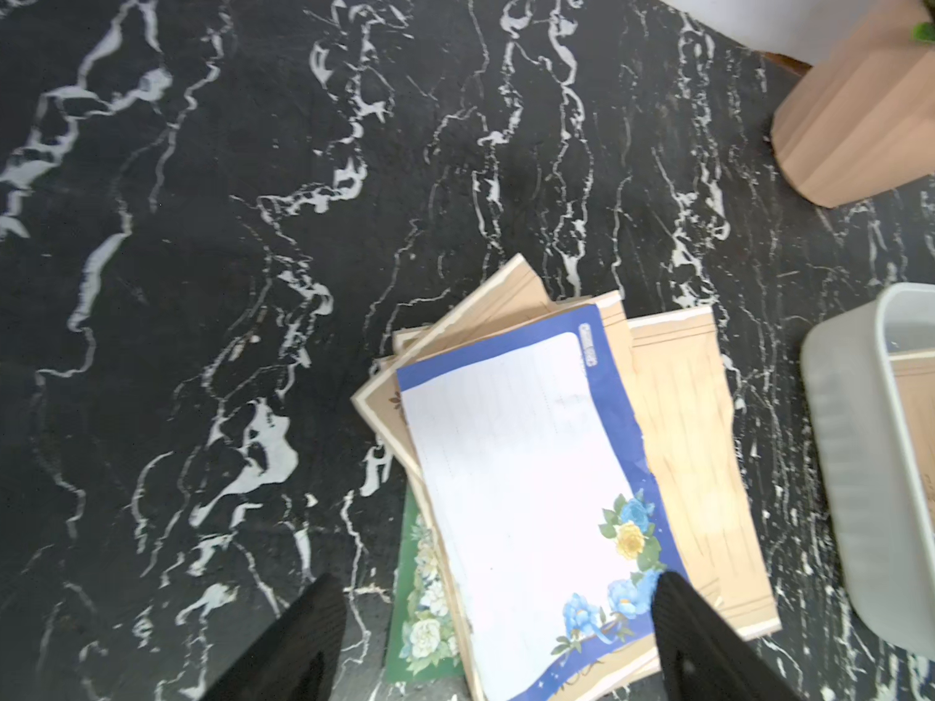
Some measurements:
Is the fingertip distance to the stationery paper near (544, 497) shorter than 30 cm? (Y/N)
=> Y
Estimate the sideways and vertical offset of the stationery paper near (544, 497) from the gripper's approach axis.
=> right: 2.3 cm, down: 7.1 cm
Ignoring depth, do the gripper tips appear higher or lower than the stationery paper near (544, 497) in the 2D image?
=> lower
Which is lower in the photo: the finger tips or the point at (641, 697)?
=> the point at (641, 697)
